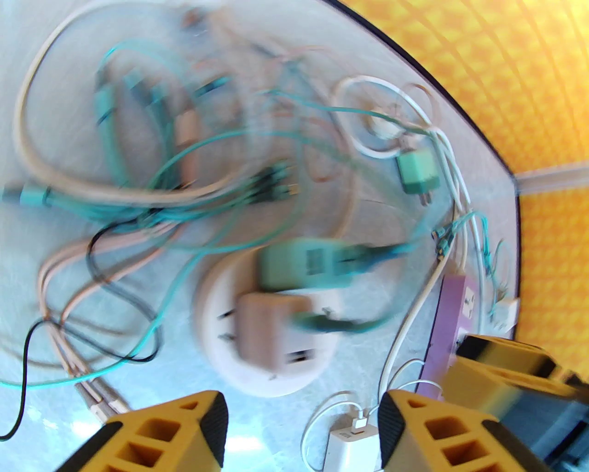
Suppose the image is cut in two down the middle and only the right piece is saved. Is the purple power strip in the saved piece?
Yes

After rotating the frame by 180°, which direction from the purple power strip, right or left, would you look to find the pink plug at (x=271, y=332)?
Right

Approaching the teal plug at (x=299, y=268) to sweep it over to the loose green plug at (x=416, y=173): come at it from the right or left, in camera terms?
Left

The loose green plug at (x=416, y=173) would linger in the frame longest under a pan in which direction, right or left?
Right

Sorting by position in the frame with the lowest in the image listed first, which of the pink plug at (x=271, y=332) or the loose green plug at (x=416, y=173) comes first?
The pink plug

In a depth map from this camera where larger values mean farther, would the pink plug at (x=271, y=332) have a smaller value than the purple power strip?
Yes

